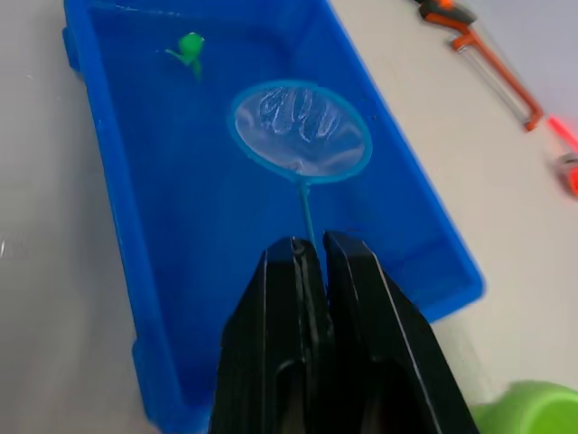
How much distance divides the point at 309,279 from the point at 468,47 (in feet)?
2.12

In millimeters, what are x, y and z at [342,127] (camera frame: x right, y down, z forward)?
(30, -48, 198)

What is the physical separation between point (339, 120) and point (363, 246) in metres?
0.14

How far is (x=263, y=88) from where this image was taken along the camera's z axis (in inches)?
7.86

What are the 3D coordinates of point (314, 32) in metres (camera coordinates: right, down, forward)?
(0.021, -0.150, 0.290)

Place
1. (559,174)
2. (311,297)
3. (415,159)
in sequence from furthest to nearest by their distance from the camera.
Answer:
(559,174)
(415,159)
(311,297)

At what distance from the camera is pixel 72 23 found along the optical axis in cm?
18.1

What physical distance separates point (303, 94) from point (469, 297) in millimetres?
154

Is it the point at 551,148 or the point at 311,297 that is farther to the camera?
the point at 551,148

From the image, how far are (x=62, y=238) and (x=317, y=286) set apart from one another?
19.7 centimetres

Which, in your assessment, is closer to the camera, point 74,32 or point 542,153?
point 74,32

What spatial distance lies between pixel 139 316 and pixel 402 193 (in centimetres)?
18.2

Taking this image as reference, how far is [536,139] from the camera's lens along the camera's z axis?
1.755 feet

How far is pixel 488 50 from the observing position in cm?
58.6

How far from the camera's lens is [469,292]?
20.9 cm

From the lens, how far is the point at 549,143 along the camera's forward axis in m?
0.55

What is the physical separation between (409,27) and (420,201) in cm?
40.7

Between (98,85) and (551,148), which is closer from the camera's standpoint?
(98,85)

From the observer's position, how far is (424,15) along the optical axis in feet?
1.79

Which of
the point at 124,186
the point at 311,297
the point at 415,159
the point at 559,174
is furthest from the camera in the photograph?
the point at 559,174

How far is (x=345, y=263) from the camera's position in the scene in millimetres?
71

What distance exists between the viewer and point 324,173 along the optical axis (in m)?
0.18

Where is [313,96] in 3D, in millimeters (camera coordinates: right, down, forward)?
(14, -67, 202)
